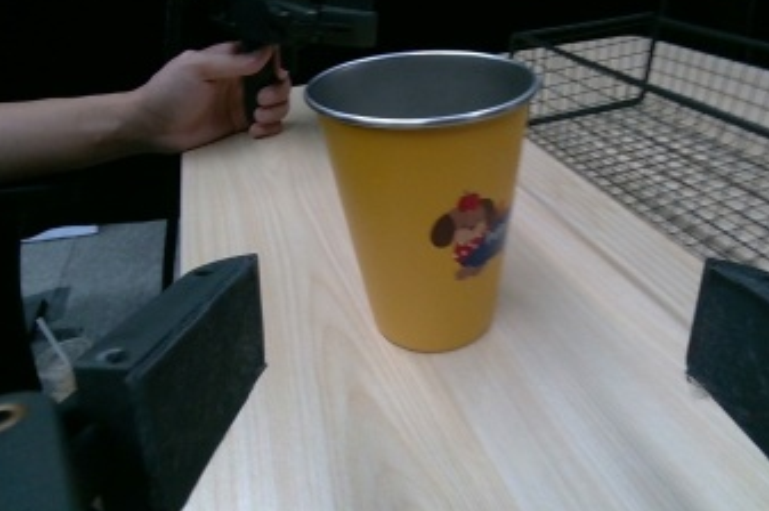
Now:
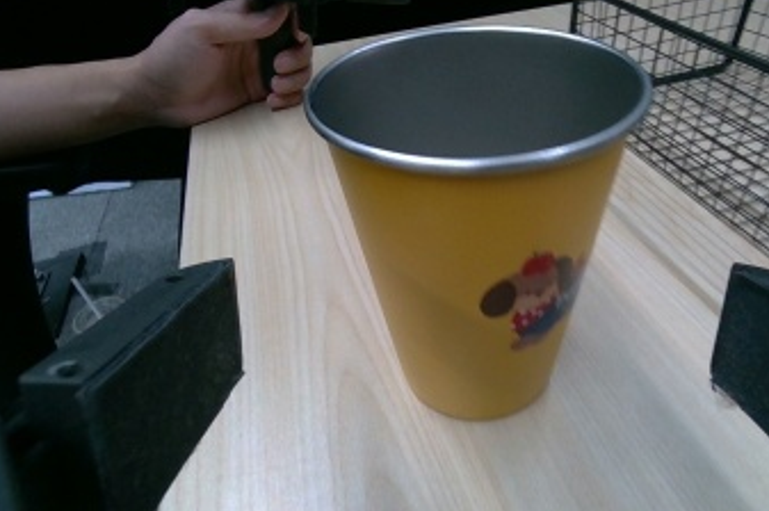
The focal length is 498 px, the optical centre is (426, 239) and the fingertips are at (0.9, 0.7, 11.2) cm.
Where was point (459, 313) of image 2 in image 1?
[416, 246]
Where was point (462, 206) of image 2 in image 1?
[414, 153]
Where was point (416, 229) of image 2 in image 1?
[384, 174]
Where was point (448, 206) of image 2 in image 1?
[405, 154]
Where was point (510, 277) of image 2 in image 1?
[449, 212]
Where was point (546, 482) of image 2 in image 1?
[494, 397]
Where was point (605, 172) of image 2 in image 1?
[513, 132]
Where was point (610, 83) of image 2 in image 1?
[517, 81]
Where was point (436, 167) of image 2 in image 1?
[397, 123]
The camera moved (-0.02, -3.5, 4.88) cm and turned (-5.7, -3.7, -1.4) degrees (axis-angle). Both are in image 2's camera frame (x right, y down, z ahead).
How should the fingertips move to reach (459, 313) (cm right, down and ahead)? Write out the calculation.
In image 1: (416, 246)
Lens distortion: small
Without the rotation = (416, 246) rotated by (5.7, 3.7, 1.4) degrees = (449, 196)
Disparity in y = 196 - 313 = -117 px
Pixels from centre = 196 - 239 = -43 px
Depth = (focal length * move down - pixels from centre * move ahead) / disparity = (498 * (-3.5) - (-43) * 4.88) / (-117) = (-1743 - (-209.84)) / (-117) = -1533.16 / (-117) = 13.1 cm
Right of the camera = (x - centre x) * depth / focal length = (459 - 426) * 13.1 / 498 = 0.9 cm
Down from the camera = (y - centre y) * depth / focal length = (313 - 239) * 13.1 / 498 = 1.9 cm
Offset = (right, down, depth) - fingertips = (0.9, 1.9, 13.1) - (0.9, 0.7, 11.2) = (0.0, 1.2, 1.9) cm
Is that point where the fingertips would close? no
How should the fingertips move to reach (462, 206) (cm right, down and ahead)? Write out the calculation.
In image 1: (414, 153)
Lens distortion: small
Without the rotation = (414, 153) rotated by (5.7, 3.7, 1.4) degrees = (449, 101)
Disparity in y = 101 - 206 = -105 px
Pixels from centre = 101 - 239 = -138 px
Depth = (focal length * move down - pixels from centre * move ahead) / disparity = (498 * (-3.5) - (-138) * 4.88) / (-105) = (-1743 - (-673.44)) / (-105) = -1069.56 / (-105) = 10.2 cm
Right of the camera = (x - centre x) * depth / focal length = (462 - 426) * 10.2 / 498 = 0.7 cm
Down from the camera = (y - centre y) * depth / focal length = (206 - 239) * 10.2 / 498 = -0.7 cm
Offset = (right, down, depth) - fingertips = (0.7, -0.7, 10.2) - (0.9, 0.7, 11.2) = (-0.2, -1.4, -1.0) cm
Is that point where the fingertips would close? maybe
